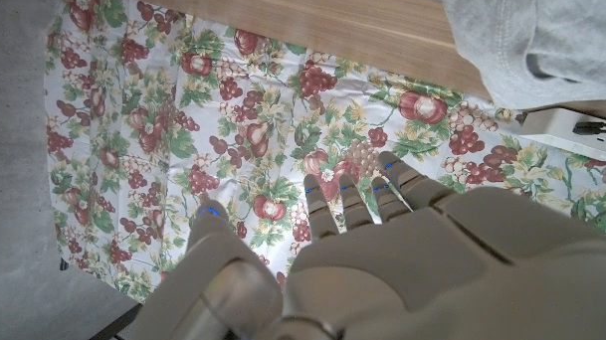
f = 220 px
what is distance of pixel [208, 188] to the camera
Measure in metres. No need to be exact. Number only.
0.65
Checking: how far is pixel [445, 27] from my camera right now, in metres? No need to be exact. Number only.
0.27
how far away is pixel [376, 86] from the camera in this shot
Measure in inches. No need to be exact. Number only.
19
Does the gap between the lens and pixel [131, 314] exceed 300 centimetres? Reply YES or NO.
NO
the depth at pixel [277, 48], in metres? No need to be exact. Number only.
0.56
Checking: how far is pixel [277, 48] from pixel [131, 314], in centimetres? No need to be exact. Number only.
173
